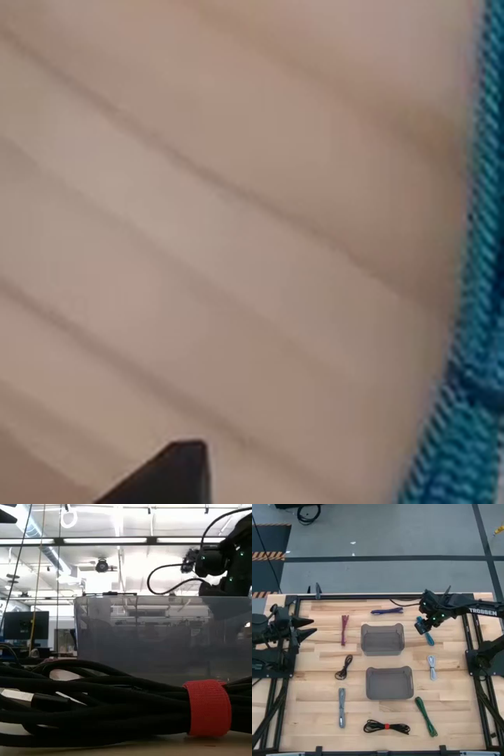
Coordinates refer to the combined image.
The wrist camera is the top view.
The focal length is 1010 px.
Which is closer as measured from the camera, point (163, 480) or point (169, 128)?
point (163, 480)

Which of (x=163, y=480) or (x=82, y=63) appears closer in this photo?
(x=163, y=480)

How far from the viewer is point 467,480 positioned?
0.576 ft

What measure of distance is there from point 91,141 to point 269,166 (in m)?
0.04

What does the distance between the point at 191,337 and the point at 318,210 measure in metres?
0.04

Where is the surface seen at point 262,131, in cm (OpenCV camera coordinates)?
(0.2, -2.2, 19.1)

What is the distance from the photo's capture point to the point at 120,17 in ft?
0.64

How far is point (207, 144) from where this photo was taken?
7.59 inches

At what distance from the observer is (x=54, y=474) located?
0.659 feet

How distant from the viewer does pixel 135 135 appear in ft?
0.64

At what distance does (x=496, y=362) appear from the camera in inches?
6.81

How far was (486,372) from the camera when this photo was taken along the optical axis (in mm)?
174

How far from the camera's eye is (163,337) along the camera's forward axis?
0.643ft

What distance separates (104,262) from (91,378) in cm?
2.3

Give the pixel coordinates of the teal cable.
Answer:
[502, 331]

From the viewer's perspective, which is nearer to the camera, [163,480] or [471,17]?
[163,480]

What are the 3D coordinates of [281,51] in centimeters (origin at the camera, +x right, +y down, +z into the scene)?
(0.6, -3.7, 19.0)

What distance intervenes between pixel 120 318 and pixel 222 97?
47 mm
